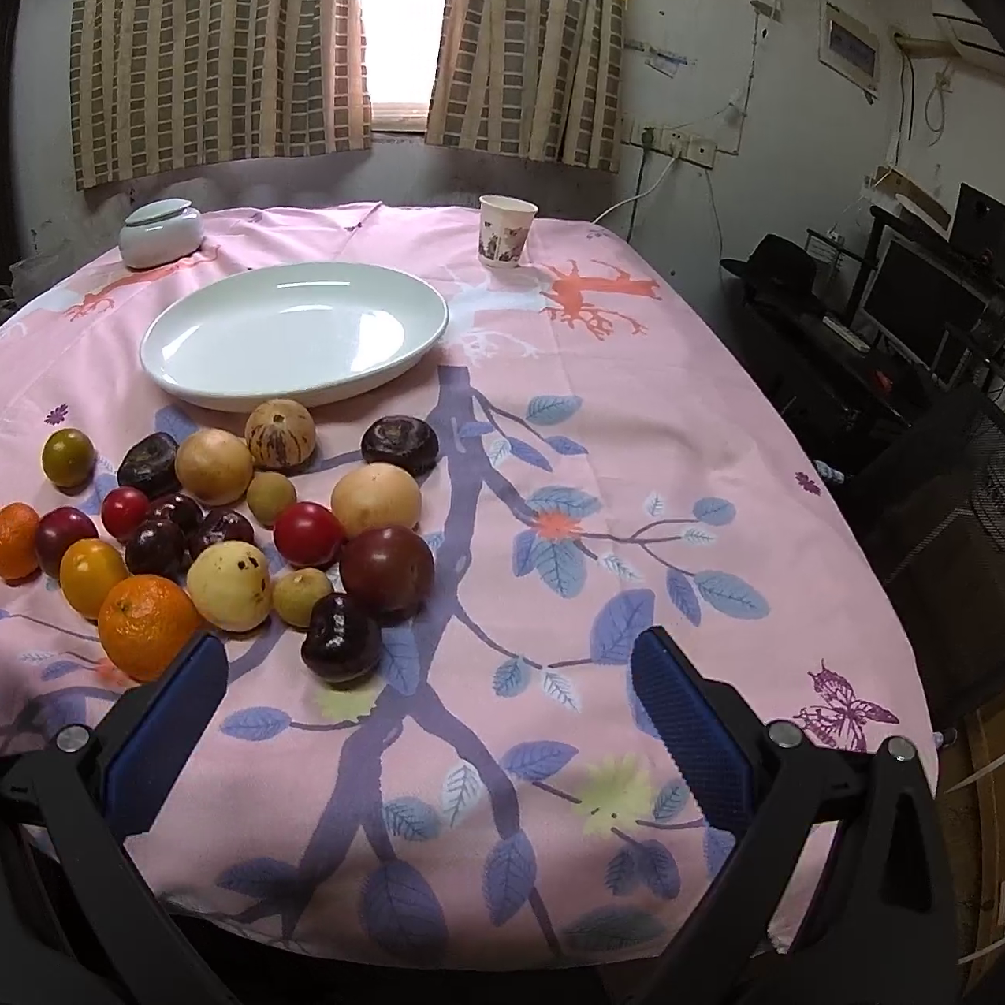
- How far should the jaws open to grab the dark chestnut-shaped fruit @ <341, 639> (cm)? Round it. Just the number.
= 3
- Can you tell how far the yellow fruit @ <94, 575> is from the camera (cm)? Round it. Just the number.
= 18
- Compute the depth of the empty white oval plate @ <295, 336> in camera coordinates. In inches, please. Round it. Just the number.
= 15
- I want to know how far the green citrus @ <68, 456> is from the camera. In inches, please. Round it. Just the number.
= 10
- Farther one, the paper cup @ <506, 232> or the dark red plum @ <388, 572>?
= paper cup
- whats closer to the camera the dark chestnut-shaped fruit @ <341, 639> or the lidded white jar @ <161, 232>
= dark chestnut-shaped fruit
